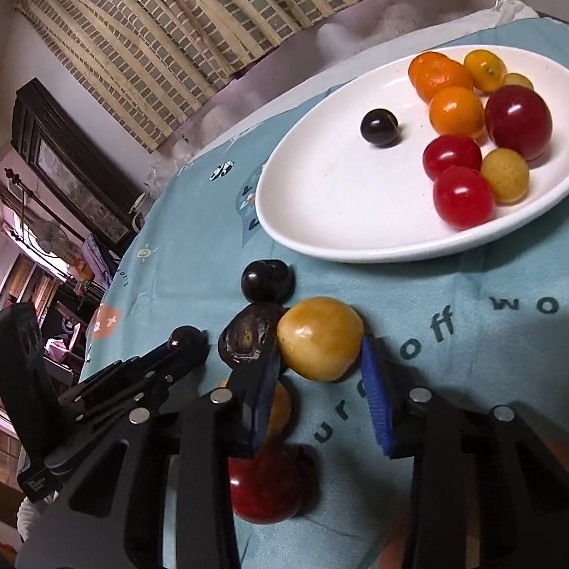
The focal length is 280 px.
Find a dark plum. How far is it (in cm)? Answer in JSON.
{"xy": [265, 280], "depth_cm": 16.5}
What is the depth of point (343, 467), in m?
0.099
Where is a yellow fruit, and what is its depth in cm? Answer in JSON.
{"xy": [320, 337], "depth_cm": 11.1}
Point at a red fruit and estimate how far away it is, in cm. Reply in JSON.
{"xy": [265, 486], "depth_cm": 8.4}
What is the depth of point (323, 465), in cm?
10.3
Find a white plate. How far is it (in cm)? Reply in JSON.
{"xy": [325, 218], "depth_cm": 18.8}
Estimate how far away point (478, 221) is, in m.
0.106
